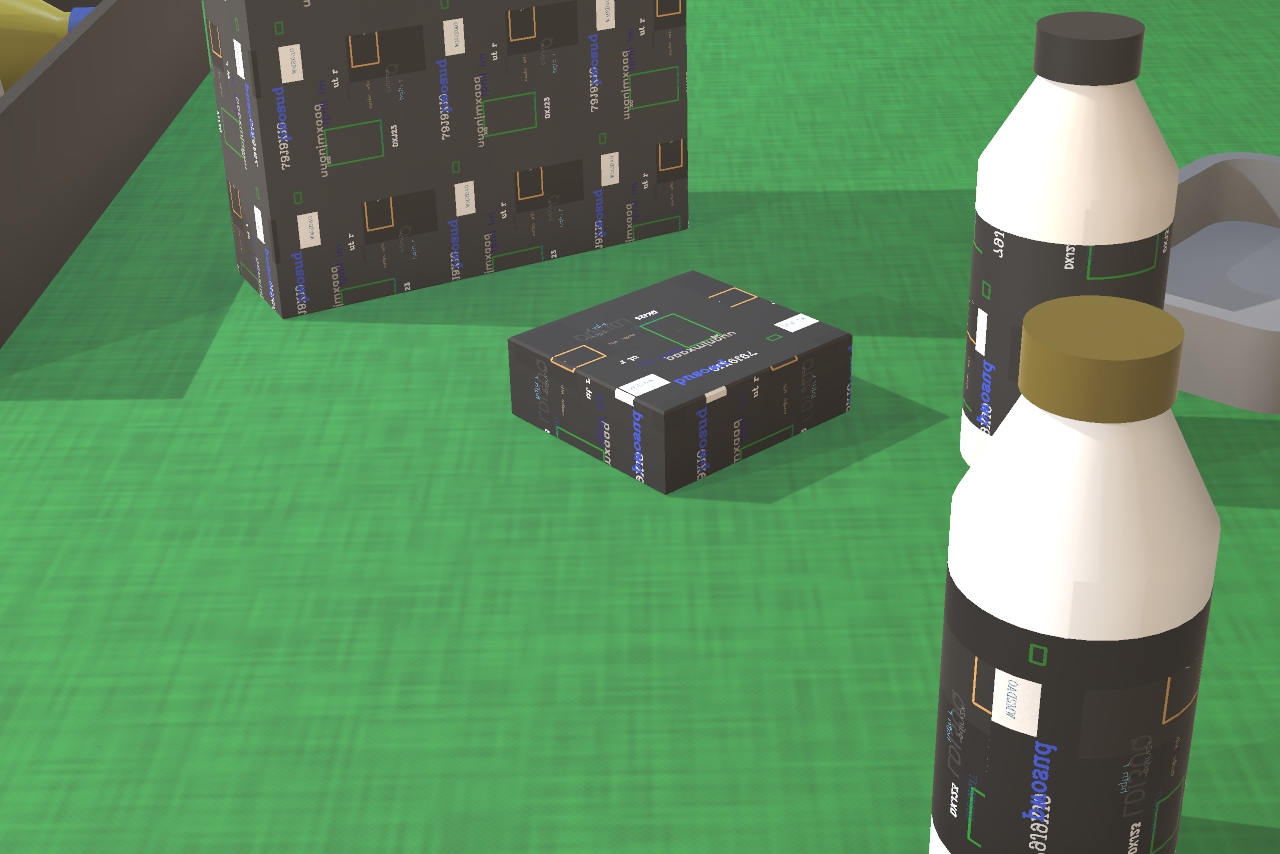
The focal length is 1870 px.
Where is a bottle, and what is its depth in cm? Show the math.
Location: (1076, 599)
Opposite edges: (947, 570), (1212, 587)
Size in pixels = √((1212 - 947)² + (587 - 570)²) = 266 px
Real size ≈ 5.1 cm
Depth = focal length × real size / size in pixels = 1870 × 5.1 / 266 = 35.9 cm
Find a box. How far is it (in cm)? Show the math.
Location: (680, 378)
Opposite edges: (546, 431), (831, 326)
Size in pixels = √((831 - 546)² + (431 - 326)²) = 304 px
Real size ≈ 9.9 cm
Depth = focal length × real size / size in pixels = 1870 × 9.9 / 304 = 60.9 cm
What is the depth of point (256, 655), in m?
0.499
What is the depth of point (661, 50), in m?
0.729
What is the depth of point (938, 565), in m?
0.533
